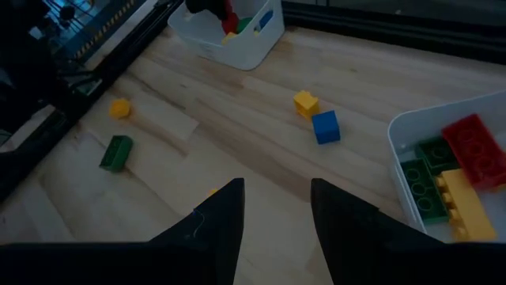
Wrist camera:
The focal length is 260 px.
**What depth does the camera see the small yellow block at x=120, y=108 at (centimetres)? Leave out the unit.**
51.1

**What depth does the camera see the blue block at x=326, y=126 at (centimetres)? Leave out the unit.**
32.5

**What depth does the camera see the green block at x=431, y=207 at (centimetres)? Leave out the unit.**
24.7

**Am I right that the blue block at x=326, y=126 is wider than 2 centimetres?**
Yes.

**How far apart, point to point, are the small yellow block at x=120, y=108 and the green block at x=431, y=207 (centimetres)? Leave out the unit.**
53.1

